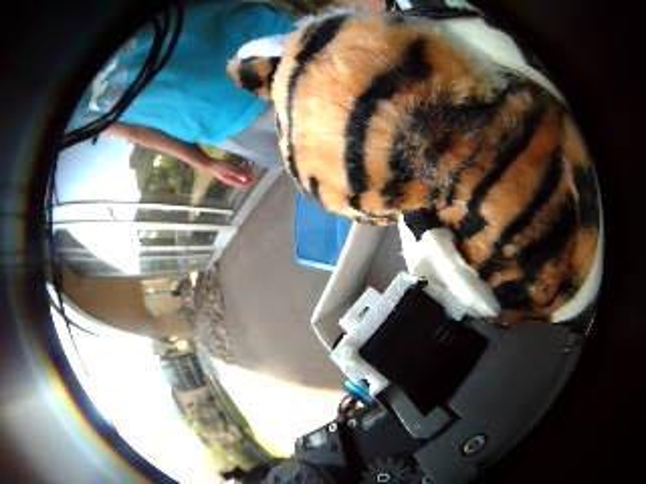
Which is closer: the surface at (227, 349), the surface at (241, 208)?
surface at (241, 208)
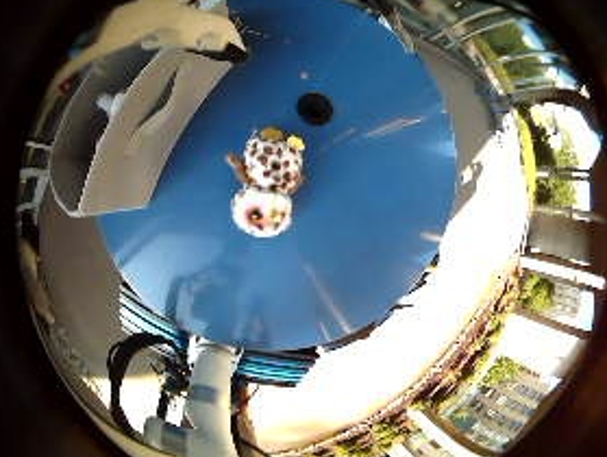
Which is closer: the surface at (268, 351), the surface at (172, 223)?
surface at (172, 223)
